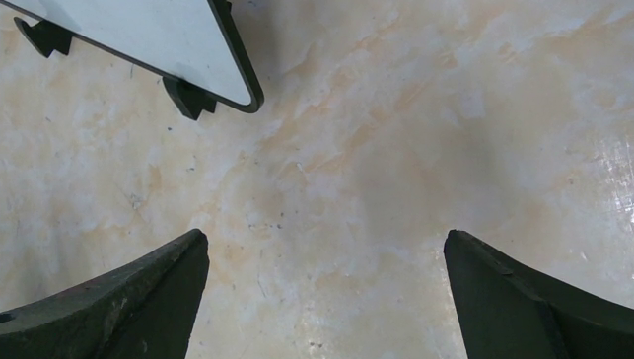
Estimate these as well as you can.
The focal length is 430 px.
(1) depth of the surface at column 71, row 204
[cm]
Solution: 35.1 cm
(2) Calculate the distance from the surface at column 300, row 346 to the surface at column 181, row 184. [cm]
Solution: 13.5 cm
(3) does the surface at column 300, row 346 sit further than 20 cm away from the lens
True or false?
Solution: True
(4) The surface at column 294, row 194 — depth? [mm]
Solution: 262 mm
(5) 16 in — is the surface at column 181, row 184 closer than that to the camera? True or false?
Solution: True
